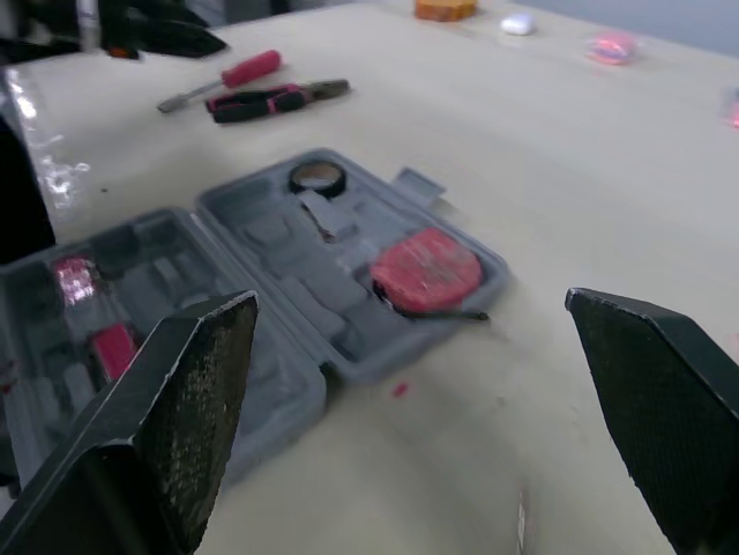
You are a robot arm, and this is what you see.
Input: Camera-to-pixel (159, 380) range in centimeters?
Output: 6.1
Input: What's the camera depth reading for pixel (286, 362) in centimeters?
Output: 21.8
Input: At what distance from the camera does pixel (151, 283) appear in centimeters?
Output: 27.4
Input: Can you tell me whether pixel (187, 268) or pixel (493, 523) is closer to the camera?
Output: pixel (493, 523)
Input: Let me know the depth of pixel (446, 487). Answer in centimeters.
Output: 18.8
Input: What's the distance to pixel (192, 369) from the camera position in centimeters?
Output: 6.8
